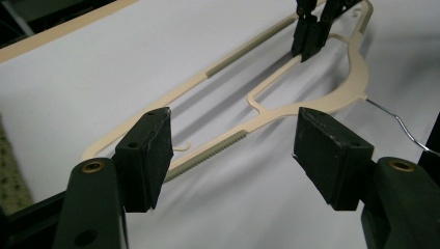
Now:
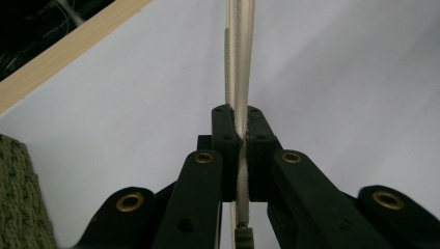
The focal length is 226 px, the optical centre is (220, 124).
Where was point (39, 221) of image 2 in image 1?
[2, 139]
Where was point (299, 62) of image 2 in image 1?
[231, 41]
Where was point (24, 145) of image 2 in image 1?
out of view
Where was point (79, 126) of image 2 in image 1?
[49, 82]
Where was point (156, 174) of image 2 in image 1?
[116, 107]
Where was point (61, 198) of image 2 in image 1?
[25, 128]
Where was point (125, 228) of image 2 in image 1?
on the gripper
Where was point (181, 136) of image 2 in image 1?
[139, 84]
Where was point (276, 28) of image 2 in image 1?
[216, 24]
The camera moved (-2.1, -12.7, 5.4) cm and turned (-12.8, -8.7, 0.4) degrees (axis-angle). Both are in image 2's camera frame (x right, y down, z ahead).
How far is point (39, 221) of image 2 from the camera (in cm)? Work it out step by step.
In image 1: (2, 139)
Lens distortion: small
With the camera's turn undone = (2, 139) rotated by (12.8, 8.7, -0.4) degrees = (59, 91)
Disparity in y = 91 − 221 = -130 px
Pixels from centre = 91 − 124 = -33 px
Depth = (focal length × move down − pixels from centre × move ahead) / disparity = (226 × (-12.7) − (-33) × 5.4) / (-130) = (-2870.2 − (-178.2)) / (-130) = -2692 / (-130) = 20.7 cm
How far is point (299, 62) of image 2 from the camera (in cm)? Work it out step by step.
In image 1: (231, 41)
Lens distortion: small
With the camera's turn undone = (231, 41) rotated by (12.8, 8.7, -0.4) degrees = (269, -25)
Disparity in y = -25 − 62 = -87 px
Pixels from centre = -25 − 124 = -149 px
Depth = (focal length × move down − pixels from centre × move ahead) / disparity = (226 × (-12.7) − (-149) × 5.4) / (-87) = (-2870.2 − (-804.6)) / (-87) = -2065.6 / (-87) = 23.7 cm
